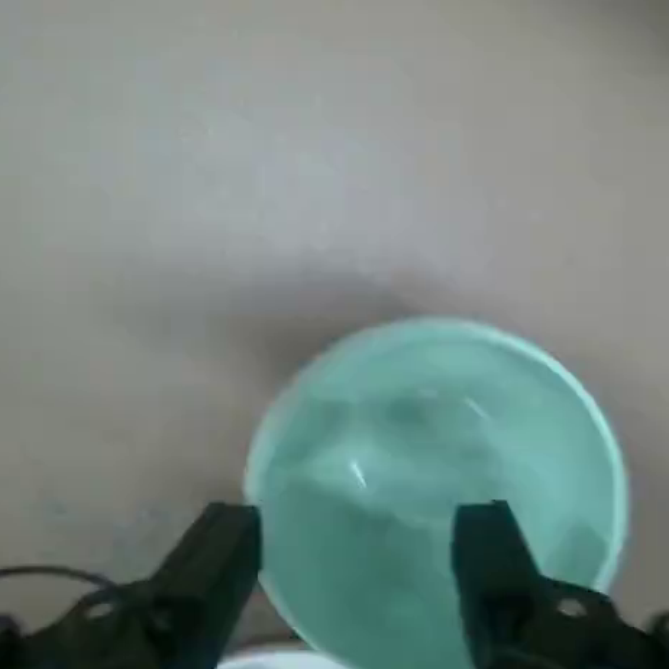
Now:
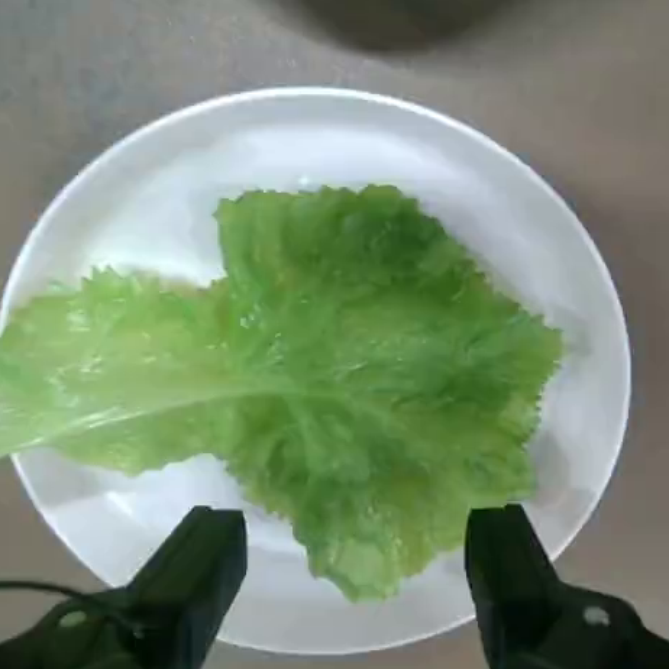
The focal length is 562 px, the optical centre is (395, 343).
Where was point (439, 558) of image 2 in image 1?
out of view
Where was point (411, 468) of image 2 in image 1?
out of view
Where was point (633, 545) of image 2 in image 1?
out of view
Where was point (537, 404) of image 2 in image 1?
out of view
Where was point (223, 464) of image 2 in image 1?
out of view
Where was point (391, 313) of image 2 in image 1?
out of view
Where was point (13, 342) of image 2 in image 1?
out of view
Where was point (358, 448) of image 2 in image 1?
out of view
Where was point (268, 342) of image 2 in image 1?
out of view
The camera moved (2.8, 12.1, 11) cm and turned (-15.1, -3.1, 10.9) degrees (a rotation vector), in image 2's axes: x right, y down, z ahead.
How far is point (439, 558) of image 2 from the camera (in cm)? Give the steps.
In image 1: out of view, so can't triangulate
Estimated depth ≈ 19.5 cm
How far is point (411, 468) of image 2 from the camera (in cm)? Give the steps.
In image 1: out of view, so can't triangulate
Estimated depth ≈ 17.3 cm
